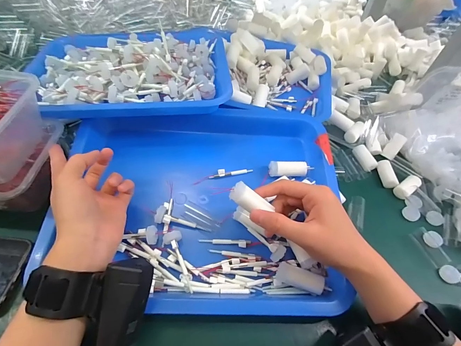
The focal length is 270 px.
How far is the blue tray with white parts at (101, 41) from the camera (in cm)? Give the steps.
Opposite edges: (26, 71), (225, 60)
Physical span ≈ 29.3 cm
Span in the image = √((225 − 26)² + (71 − 60)²) = 199 px
Distance from the camera = focal length × physical span ÷ span in the image = 270 × 29.3 ÷ 199 = 39.8 cm
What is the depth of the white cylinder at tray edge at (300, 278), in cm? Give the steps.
Opposite edges: (277, 269), (324, 288)
Physical span ≈ 5.5 cm
Span in the image = √((324 − 277)² + (288 − 269)²) = 51 px
Distance from the camera = focal length × physical span ÷ span in the image = 270 × 5.5 ÷ 51 = 29.1 cm
